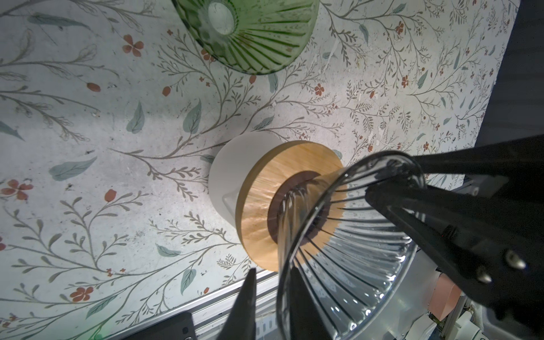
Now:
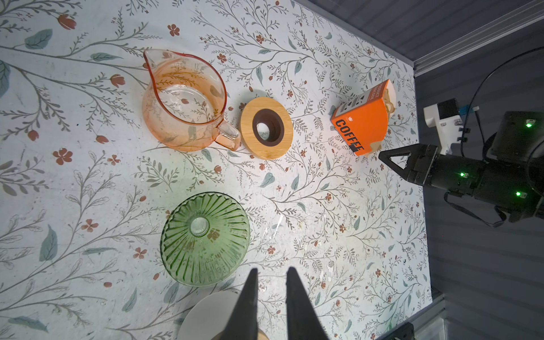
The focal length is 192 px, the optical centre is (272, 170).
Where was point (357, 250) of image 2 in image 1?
[413, 115]
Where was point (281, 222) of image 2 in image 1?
[335, 51]
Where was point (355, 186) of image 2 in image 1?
[434, 21]
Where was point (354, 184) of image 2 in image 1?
[435, 16]
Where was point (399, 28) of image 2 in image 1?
out of view
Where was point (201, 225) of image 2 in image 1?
[225, 22]
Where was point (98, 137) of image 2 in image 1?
out of view
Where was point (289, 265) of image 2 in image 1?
[337, 117]
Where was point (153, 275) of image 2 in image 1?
[161, 88]
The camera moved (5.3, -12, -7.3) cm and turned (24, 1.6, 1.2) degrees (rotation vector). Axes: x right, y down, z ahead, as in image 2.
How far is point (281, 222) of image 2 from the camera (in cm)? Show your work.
Match in image 1: (335, 51)
Lens distortion: small, but non-square pixels can throw off triangulation
Estimated depth ~ 34.9 cm
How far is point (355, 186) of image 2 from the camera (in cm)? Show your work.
Match in image 1: (434, 21)
Lens distortion: small, but non-square pixels can throw off triangulation
Estimated depth ~ 45.3 cm
